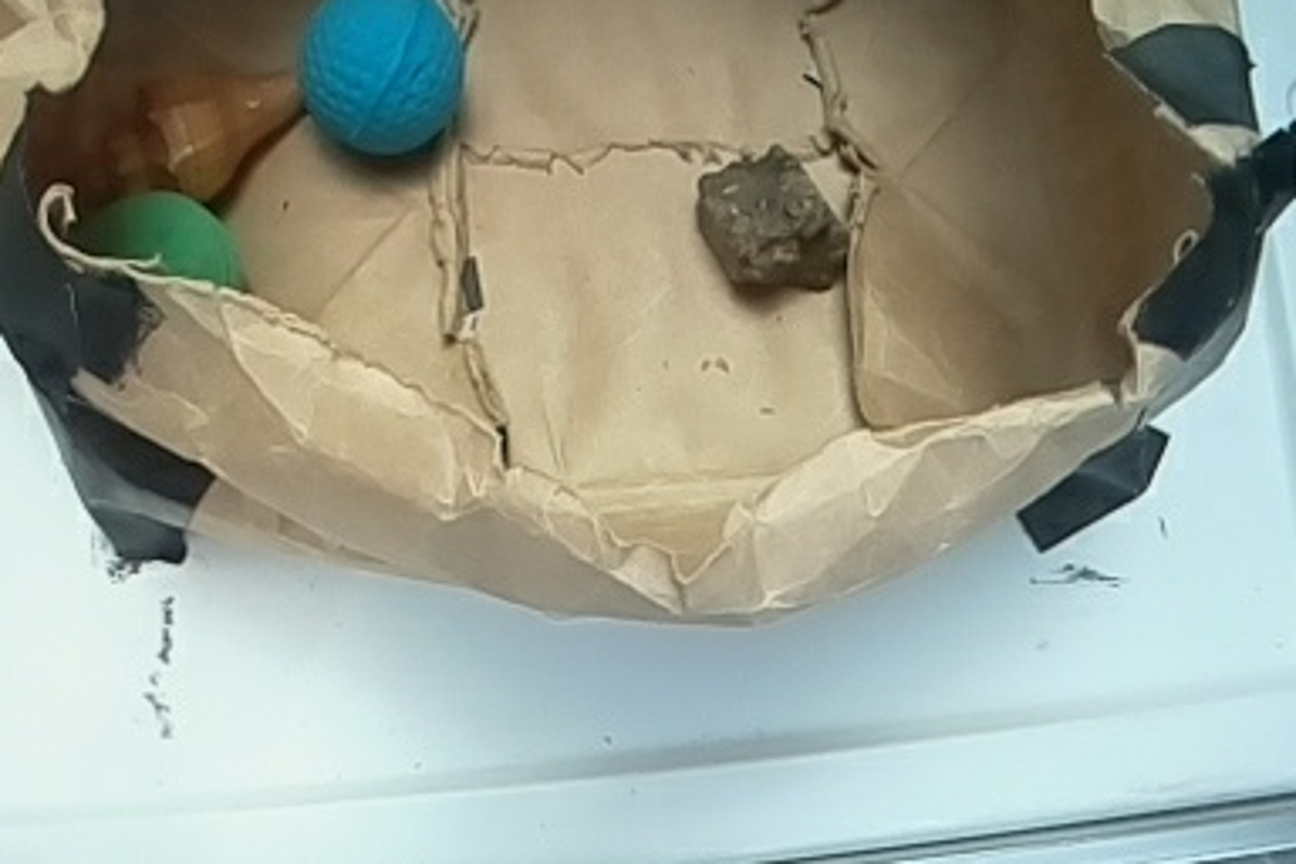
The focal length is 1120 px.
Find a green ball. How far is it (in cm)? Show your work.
Location: (167, 231)
Opposite edges: (94, 213), (234, 251)
Size in pixels = sqrt((234 - 94)^2 + (251 - 213)^2) = 145 px
Physical size ≈ 3.3 cm
Distance = focal length * physical size / size in pixels = 1120 * 3.3 / 145 = 25.5 cm
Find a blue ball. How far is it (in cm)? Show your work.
Location: (383, 52)
Opposite edges: (302, 67), (464, 67)
Size in pixels = 464 - 302 = 162 px
Physical size ≈ 3.9 cm
Distance = focal length * physical size / size in pixels = 1120 * 3.9 / 162 = 27.0 cm
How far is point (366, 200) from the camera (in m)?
0.29
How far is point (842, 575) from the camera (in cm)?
16.7
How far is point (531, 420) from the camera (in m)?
0.29
